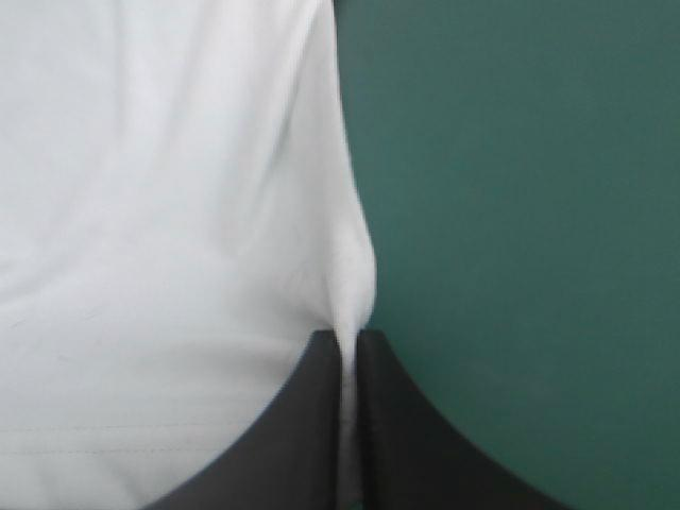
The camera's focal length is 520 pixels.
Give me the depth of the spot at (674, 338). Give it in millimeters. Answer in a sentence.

The spot at (674, 338) appears at a camera distance of 235 millimetres.

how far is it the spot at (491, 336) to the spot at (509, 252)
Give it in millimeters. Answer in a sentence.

Measured in 3D, the distance from the spot at (491, 336) to the spot at (509, 252) is 38 millimetres.

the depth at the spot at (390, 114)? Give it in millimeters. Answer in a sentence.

The depth of the spot at (390, 114) is 237 millimetres.

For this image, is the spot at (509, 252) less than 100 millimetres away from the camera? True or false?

false

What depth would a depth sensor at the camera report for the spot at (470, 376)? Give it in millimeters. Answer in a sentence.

The z-distance from the camera to the spot at (470, 376) is 232 millimetres.

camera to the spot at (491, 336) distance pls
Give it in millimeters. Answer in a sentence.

From the viewpoint of this photo, the spot at (491, 336) is 234 millimetres away.

